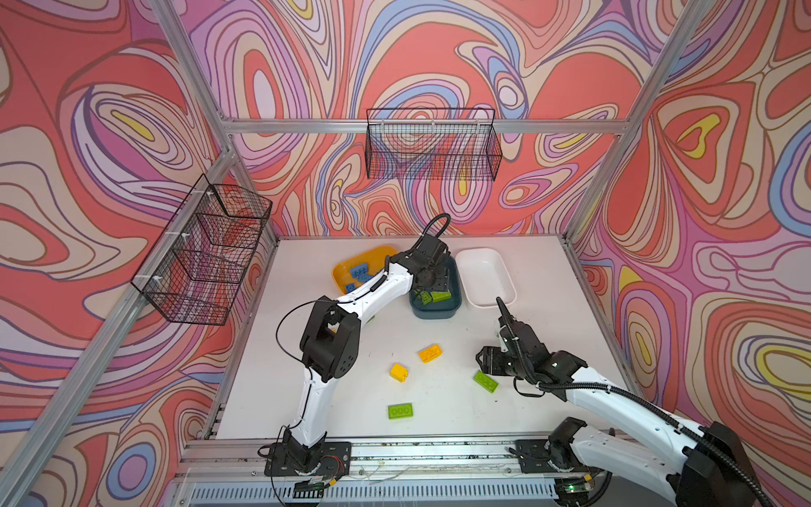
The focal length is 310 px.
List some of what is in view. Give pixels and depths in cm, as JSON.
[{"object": "orange yellow lego", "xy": [427, 355], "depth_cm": 91.6}]
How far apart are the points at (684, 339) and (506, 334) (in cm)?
47.5
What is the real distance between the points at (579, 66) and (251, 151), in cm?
100.0
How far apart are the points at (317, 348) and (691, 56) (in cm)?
109.0
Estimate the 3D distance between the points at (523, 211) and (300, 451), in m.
1.063
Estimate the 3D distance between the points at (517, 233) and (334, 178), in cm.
76.3
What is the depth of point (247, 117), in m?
0.919
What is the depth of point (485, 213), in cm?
121.7
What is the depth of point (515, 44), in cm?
80.7
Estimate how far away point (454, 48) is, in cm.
81.6
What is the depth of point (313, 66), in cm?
83.6
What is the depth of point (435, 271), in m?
0.859
